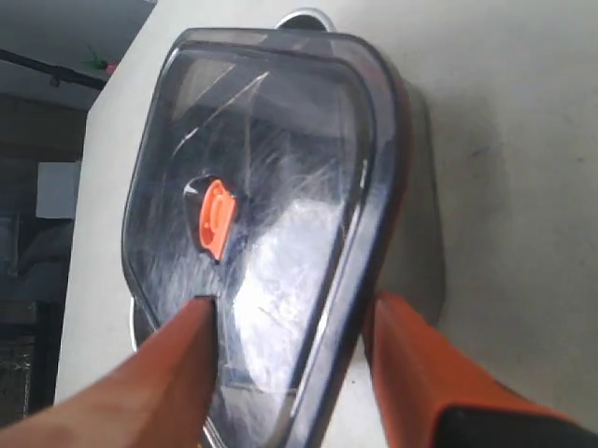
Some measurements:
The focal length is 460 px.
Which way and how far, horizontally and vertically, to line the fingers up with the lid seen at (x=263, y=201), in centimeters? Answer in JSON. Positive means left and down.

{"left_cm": 1.1, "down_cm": -1.7}

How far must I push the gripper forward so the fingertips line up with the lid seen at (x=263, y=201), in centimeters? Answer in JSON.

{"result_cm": 5.0}

